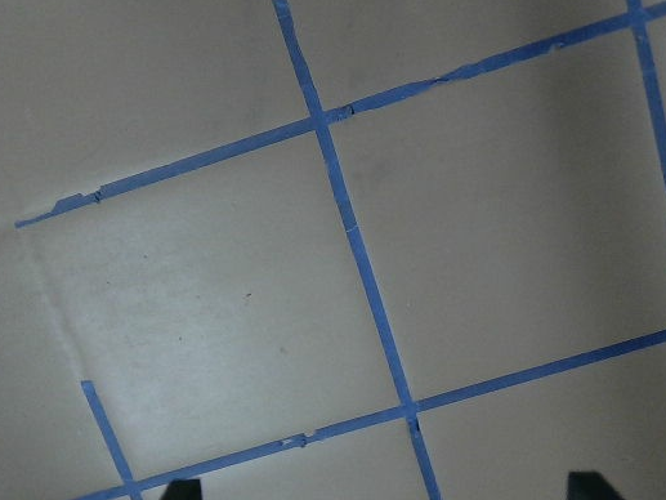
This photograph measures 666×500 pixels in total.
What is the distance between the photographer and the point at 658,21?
0.43 metres

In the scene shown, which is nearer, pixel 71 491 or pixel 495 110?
pixel 495 110

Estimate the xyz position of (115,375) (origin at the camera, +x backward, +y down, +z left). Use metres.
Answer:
(-0.487, 0.103, 0.178)

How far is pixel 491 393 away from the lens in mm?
480

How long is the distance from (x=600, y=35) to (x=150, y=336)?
1.338 ft

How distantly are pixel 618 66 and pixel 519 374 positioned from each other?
242 mm

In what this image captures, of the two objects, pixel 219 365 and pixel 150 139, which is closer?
pixel 150 139

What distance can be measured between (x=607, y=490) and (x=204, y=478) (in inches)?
17.02

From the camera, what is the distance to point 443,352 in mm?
476

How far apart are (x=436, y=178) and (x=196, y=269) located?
198mm

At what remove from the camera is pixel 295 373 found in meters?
0.48

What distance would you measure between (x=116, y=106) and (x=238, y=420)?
0.26 m

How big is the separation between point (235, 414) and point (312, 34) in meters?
0.30

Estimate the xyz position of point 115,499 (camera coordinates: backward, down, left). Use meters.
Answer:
(-0.507, 0.214, 0.187)

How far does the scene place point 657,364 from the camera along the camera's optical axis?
1.549 ft

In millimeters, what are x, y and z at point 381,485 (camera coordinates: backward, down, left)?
(-498, 198, -41)

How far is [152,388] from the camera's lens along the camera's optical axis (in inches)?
19.21

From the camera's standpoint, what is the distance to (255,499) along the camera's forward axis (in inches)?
19.81

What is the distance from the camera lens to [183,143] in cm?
45.3

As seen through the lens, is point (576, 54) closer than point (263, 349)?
Yes

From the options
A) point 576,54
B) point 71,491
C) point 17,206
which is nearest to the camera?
point 576,54

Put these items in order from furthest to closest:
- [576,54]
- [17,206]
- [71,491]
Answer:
[71,491]
[17,206]
[576,54]

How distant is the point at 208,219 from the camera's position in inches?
18.21
